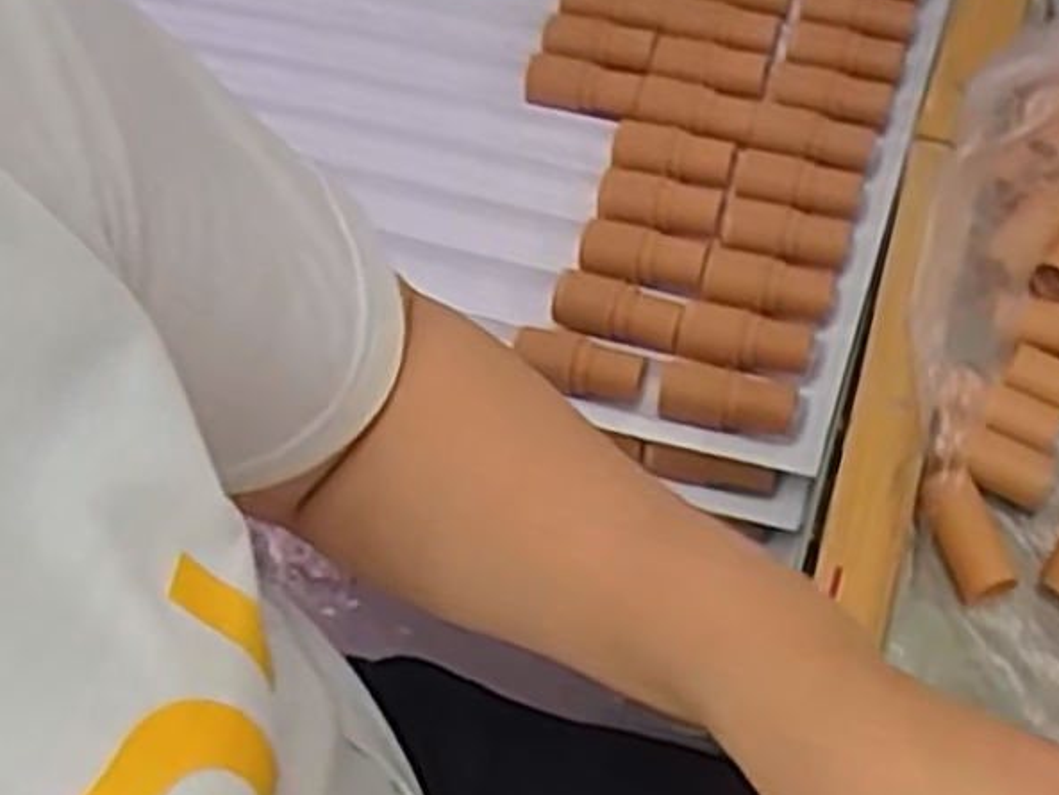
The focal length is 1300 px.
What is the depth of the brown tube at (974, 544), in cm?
46.7
